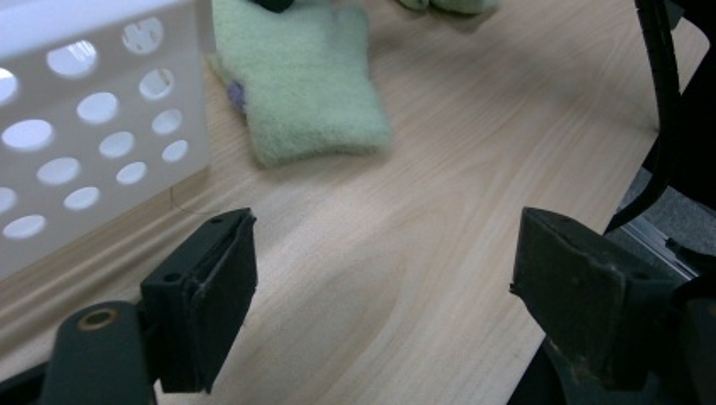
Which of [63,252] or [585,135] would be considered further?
[585,135]

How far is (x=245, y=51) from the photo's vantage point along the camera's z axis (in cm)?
15.7

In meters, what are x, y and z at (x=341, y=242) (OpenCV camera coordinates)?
(-0.006, 0.016, 0.145)

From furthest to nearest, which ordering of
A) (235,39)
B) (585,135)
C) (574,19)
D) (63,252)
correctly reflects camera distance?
(574,19)
(585,135)
(235,39)
(63,252)

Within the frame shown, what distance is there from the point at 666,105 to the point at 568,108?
0.053 meters

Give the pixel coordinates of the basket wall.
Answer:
[93,127]

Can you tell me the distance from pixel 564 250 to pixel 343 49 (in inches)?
5.59

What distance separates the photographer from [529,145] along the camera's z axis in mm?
201

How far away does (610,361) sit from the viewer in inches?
2.54

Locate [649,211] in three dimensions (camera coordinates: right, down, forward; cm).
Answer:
(87.6, 2.7, 109.3)

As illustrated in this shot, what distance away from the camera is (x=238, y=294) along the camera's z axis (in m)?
0.084

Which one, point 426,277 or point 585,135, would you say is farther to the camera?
point 585,135

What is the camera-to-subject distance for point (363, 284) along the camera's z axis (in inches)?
5.47

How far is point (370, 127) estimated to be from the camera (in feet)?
0.532

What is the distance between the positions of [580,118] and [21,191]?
263 millimetres

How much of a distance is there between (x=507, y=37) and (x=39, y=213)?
0.890 feet

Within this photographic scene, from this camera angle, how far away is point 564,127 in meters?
0.217

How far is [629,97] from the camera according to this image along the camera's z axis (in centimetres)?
25.0

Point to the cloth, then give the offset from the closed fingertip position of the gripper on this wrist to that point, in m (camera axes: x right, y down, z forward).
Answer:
(304, 80), offset (-0.032, -0.060, 0.043)
